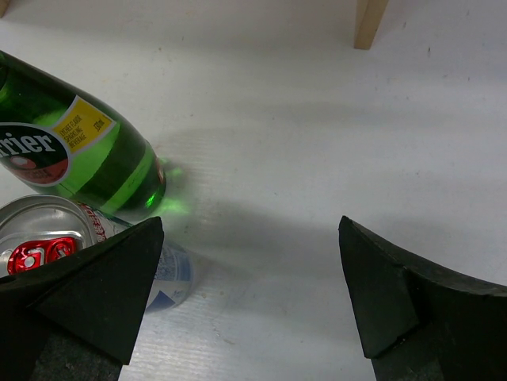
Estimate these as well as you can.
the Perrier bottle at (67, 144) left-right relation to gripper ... left
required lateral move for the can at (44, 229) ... left
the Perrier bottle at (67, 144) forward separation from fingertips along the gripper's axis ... 0.029 meters
